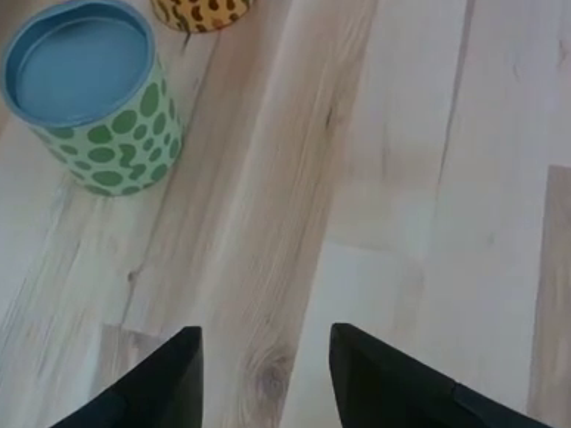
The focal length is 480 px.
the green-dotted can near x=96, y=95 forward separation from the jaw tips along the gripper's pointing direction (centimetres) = 10.3
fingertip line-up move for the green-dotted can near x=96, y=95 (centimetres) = 6.0 to the left and 5.4 up
